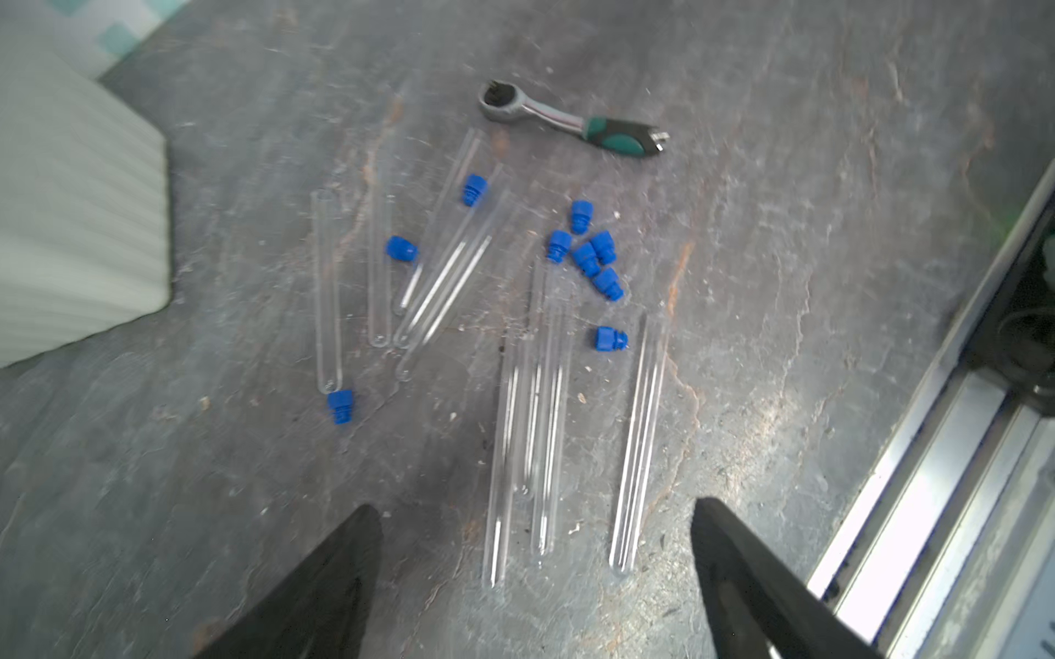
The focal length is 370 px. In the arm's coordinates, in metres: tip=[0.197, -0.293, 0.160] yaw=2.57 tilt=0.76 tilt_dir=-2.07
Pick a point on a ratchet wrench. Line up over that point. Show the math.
Ratchet wrench: pixel (570, 119)
Going straight down, the gripper lands at: (549, 475)
Error right in the image ~ 0.021 m
Error up in the image ~ 0.249 m
Image right, in the arm's axes = (cos(yaw), sin(yaw)) = (cos(2.57), sin(2.57)) = (-0.841, 0.541)
Image up, in the arm's axes = (-sin(yaw), cos(yaw)) = (-0.541, -0.841)
Move = error right * image right + error up * image up = 0.021 * (-0.841, 0.541) + 0.249 * (-0.541, -0.841) = (-0.152, -0.198) m
Goal = tip + move = (0.197, -0.293) + (-0.152, -0.198) = (0.045, -0.491) m
Distance to move = sqrt((-0.152)**2 + (-0.198)**2) = 0.250 m
Lined up before moving (within 0.02 m)? 0.250 >= 0.02, so no
